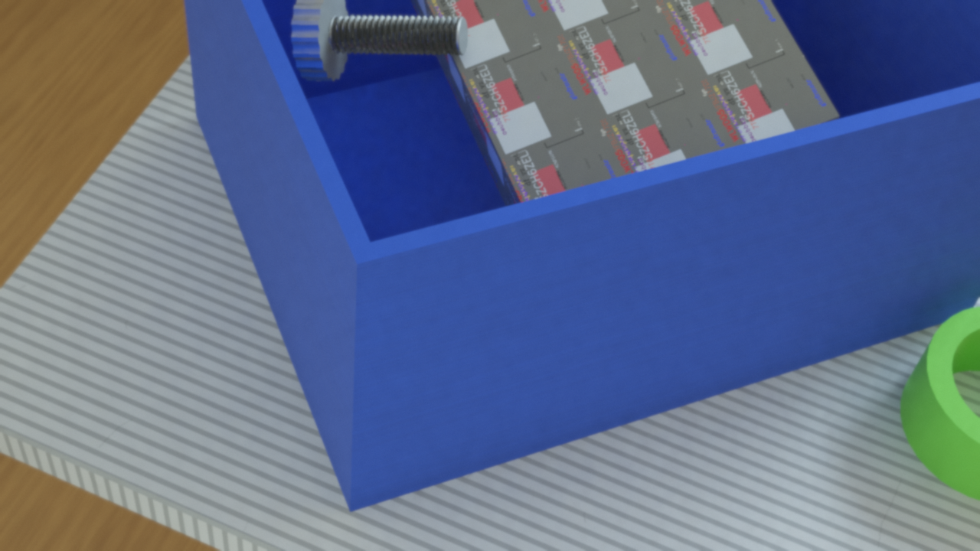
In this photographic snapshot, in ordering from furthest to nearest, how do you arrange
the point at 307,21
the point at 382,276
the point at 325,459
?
the point at 325,459 > the point at 307,21 > the point at 382,276

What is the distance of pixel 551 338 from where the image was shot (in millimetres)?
723

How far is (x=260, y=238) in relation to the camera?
827 millimetres

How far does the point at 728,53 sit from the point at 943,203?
0.144 metres

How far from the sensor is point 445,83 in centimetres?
97.6

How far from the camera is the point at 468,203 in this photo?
0.916m

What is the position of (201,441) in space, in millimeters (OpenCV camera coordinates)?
(-157, 91, 803)

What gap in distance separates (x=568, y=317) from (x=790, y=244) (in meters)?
0.123

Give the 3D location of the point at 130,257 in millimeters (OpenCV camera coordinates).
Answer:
(-213, -11, 872)

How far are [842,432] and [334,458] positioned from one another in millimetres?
291

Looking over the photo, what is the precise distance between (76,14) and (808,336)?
1.395 m

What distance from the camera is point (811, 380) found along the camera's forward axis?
2.831ft

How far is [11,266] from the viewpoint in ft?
5.601

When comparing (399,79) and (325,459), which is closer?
(325,459)

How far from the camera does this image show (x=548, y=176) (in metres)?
0.717

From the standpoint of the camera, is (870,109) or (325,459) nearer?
(325,459)

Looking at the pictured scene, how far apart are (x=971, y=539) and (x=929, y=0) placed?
30.6cm

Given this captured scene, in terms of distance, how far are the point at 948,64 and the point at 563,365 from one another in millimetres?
296

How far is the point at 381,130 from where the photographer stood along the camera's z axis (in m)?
0.946

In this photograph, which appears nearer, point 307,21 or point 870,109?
point 307,21

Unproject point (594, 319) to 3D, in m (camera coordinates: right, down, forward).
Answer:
(0.051, 0.022, 0.724)

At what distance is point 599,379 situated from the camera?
2.552ft

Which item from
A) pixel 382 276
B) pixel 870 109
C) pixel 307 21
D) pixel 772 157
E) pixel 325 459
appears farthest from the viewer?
pixel 870 109
